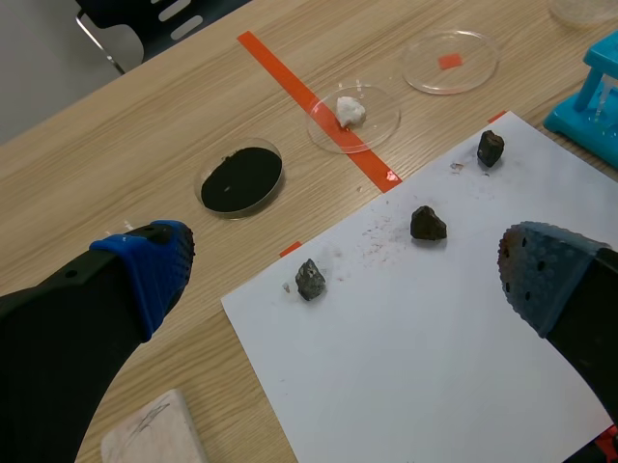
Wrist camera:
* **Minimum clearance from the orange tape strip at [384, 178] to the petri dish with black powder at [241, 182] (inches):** 1.9 inches
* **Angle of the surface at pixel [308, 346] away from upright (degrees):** 90 degrees
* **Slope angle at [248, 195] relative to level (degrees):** 3 degrees
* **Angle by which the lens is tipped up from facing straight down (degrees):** 34 degrees
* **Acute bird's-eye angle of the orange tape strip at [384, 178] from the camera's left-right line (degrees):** 60 degrees
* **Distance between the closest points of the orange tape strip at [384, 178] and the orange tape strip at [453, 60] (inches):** 4.6 inches
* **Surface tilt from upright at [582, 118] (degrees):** 86 degrees
